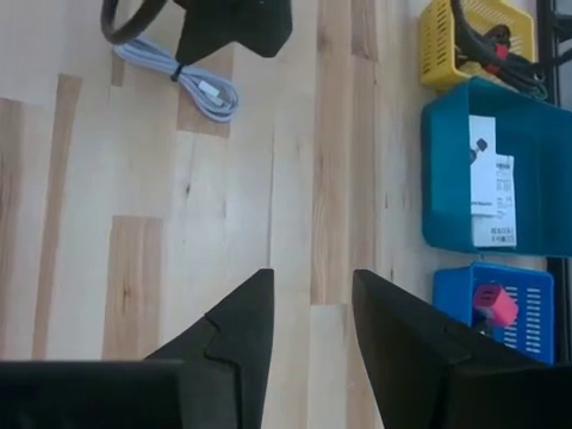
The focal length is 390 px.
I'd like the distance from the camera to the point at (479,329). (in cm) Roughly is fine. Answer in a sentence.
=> It's roughly 43 cm from the lens.
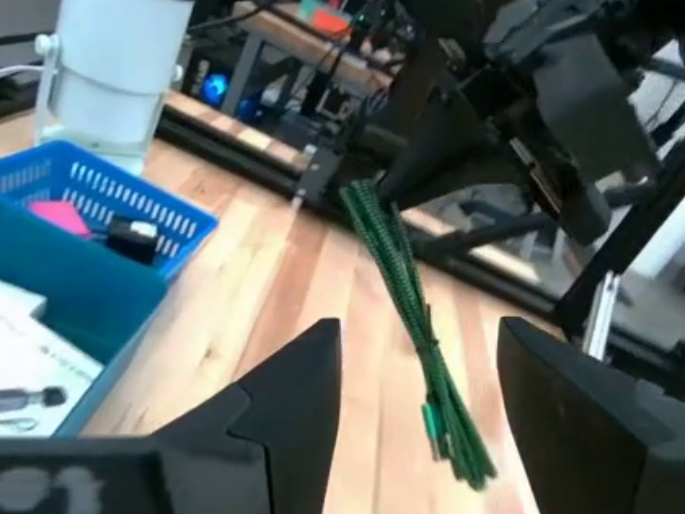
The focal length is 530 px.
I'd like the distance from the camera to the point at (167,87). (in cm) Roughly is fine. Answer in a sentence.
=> It's roughly 54 cm from the lens.
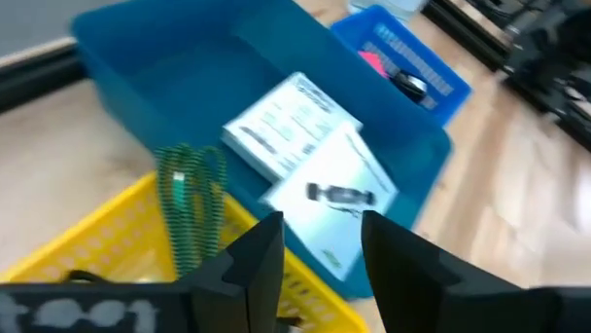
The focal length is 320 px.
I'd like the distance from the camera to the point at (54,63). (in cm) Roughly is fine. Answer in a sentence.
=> It's roughly 23 cm from the lens.
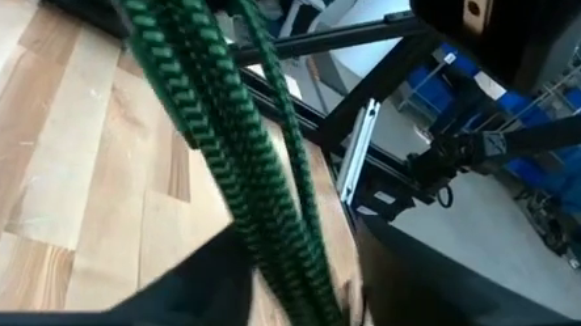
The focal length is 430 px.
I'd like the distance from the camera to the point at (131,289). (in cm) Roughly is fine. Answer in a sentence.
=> It's roughly 28 cm from the lens.
